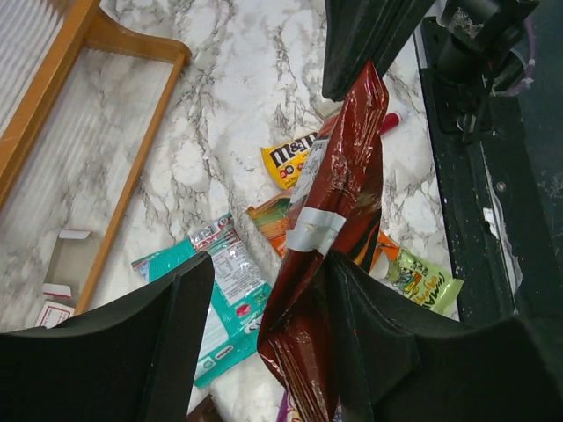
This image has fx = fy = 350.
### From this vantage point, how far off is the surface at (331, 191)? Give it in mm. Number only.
111

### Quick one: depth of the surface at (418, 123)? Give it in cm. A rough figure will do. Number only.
48

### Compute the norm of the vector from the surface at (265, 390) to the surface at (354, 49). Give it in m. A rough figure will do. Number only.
0.37

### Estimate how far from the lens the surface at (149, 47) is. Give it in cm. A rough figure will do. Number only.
50

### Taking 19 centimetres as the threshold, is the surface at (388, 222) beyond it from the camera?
Yes.

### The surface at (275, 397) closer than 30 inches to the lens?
Yes.

